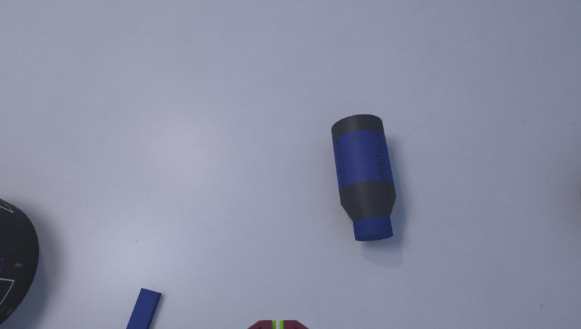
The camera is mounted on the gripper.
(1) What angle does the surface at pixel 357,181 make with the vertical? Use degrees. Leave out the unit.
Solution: 63
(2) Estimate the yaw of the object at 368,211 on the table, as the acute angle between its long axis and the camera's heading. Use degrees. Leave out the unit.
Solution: 3
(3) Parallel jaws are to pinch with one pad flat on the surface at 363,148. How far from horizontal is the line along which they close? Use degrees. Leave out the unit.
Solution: 84
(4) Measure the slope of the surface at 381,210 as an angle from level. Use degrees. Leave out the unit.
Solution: 34
